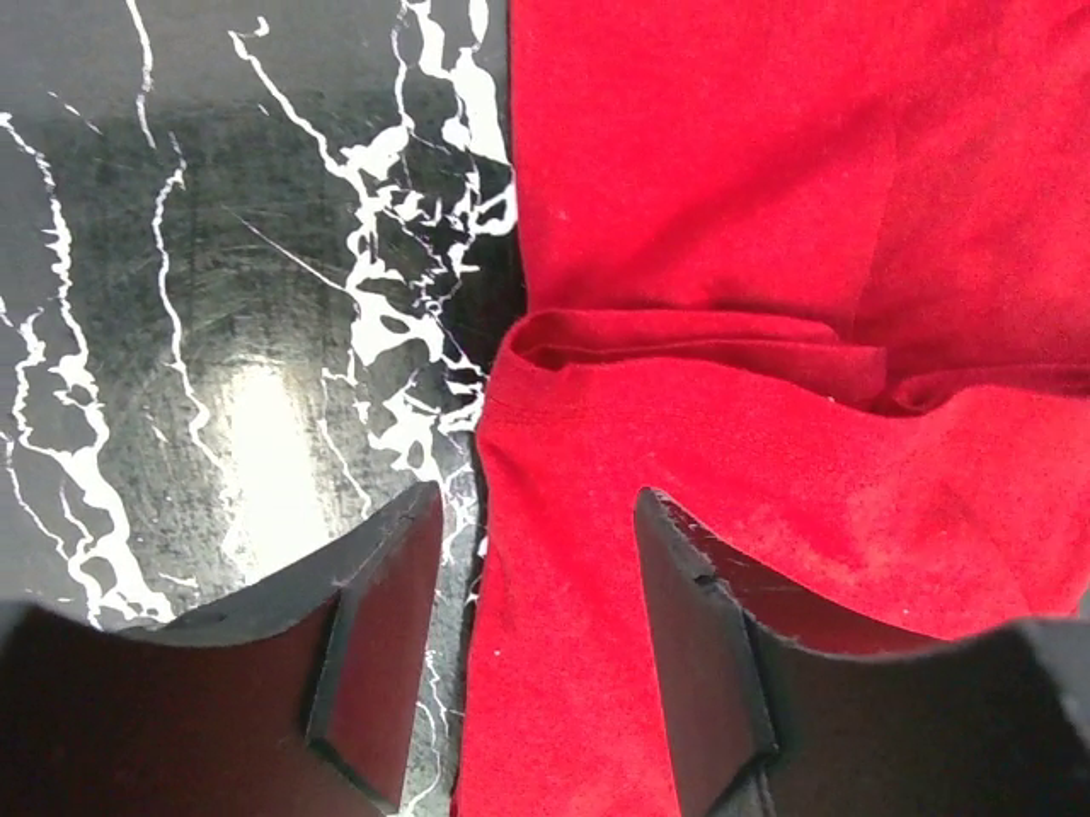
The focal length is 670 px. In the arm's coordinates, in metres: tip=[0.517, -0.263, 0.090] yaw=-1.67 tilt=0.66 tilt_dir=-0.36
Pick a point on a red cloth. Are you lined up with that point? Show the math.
Red cloth: at (804, 228)
Where the gripper would land if lowered vertically: (501, 428)
Gap right in the picture ≈ 0.094 m
Gap up in the picture ≈ 0.063 m
Picture right, in the arm's axes = (cos(yaw), sin(yaw)) = (cos(-1.67), sin(-1.67)) = (-0.099, -0.995)
Picture up, in the arm's axes = (-sin(yaw), cos(yaw)) = (0.995, -0.099)
Move = gap right × picture right + gap up × picture up = 0.094 × (-0.099, -0.995) + 0.063 × (0.995, -0.099) = (0.053, -0.100) m
Goal = tip + move = (0.517, -0.263) + (0.053, -0.100) = (0.570, -0.363) m
Distance to move = √(0.053² + (-0.100)²) = 0.113 m
Lined up (within 0.02 m)? 0.113 ≥ 0.02, so no
